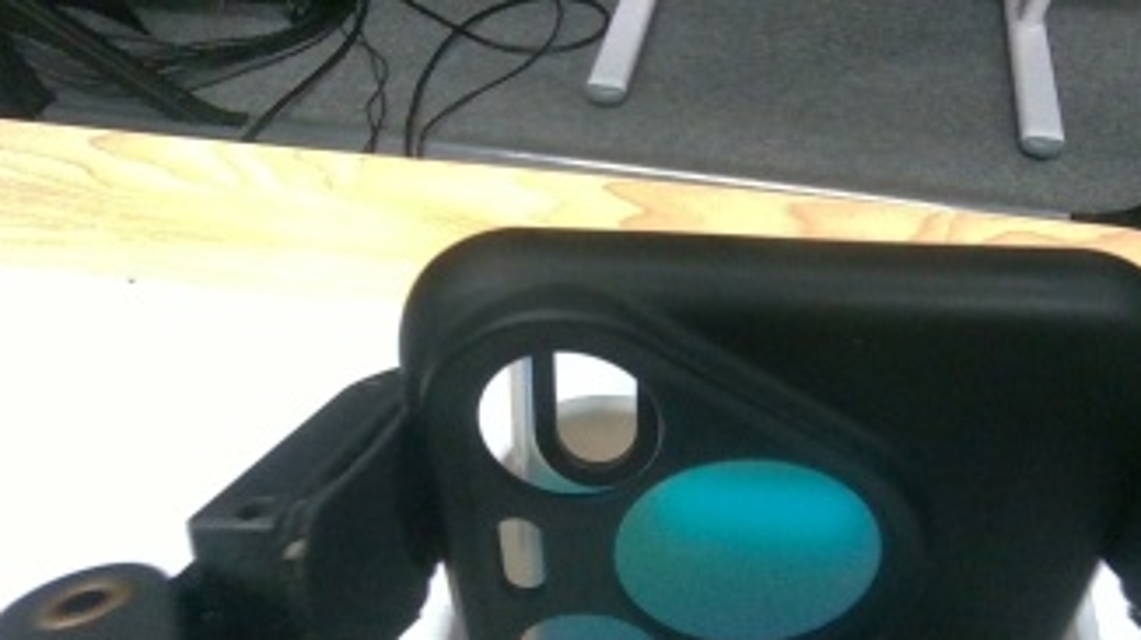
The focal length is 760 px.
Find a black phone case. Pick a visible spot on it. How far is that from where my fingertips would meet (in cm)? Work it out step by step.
Where the fingertips would meet: pixel (748, 419), depth ≈ 11.2 cm
Black phone case: pixel (789, 470), depth ≈ 7.9 cm
Ahead = object depth - fingertip depth = 7.9 - 11.2 = -3.3 cm
Right of the fingertips ≈ 0.2 cm
Down from the fingertips ≈ 0.3 cm
Straight-line distance = √(ahead² + right² + down²) = √((-3.3)² + 0.2² + 0.3²) = 3.3 cm
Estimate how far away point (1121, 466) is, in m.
0.08
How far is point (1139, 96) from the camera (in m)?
1.39
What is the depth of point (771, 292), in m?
0.07
